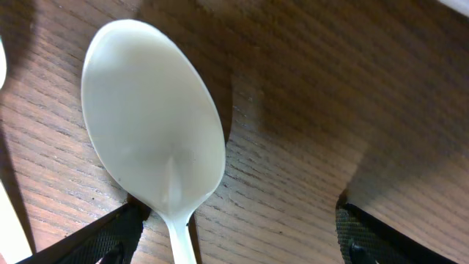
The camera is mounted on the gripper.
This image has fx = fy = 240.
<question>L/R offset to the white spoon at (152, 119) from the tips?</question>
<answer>24 mm to the left</answer>
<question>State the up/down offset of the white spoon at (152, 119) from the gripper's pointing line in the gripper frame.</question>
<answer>45 mm up</answer>
